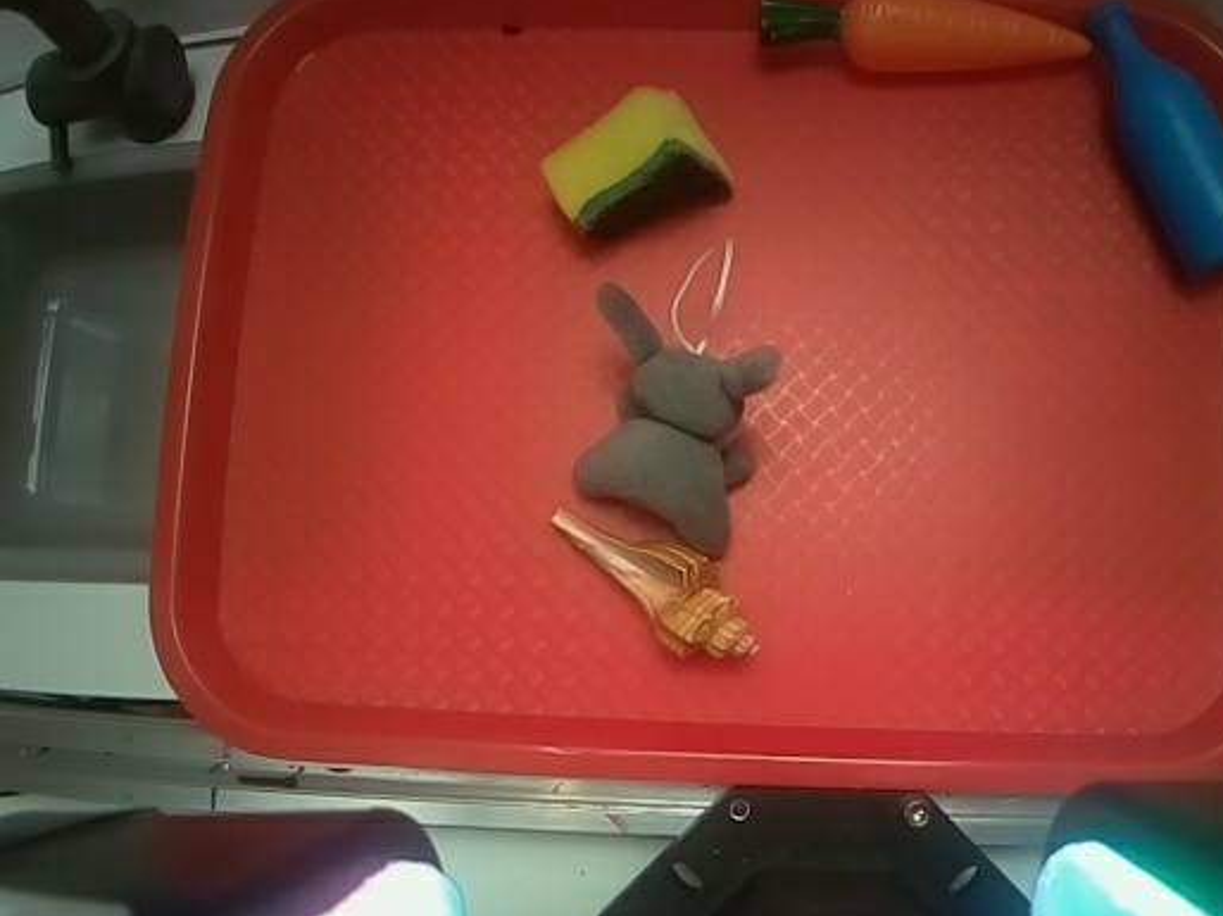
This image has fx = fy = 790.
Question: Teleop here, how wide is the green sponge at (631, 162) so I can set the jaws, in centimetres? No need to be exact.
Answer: About 4 centimetres, judging by the image.

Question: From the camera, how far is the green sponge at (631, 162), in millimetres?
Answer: Looks like 256 millimetres.

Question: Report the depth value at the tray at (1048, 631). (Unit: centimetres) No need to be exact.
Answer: I'd estimate 28 centimetres.

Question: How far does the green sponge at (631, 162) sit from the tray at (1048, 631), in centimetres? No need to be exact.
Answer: Estimated: 21 centimetres.

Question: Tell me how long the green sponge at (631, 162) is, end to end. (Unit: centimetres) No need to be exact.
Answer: About 5 centimetres.

